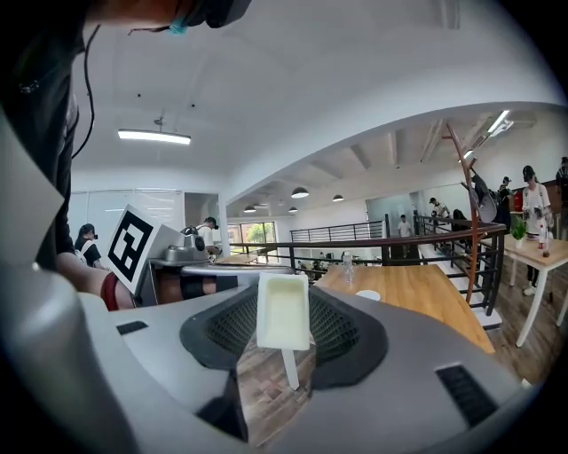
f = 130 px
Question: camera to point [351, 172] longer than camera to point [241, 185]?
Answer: yes

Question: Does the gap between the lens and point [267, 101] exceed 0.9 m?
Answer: yes

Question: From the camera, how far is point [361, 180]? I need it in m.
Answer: 5.93 m

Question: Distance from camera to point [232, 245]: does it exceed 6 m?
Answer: no

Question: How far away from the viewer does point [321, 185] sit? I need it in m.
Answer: 6.87 m

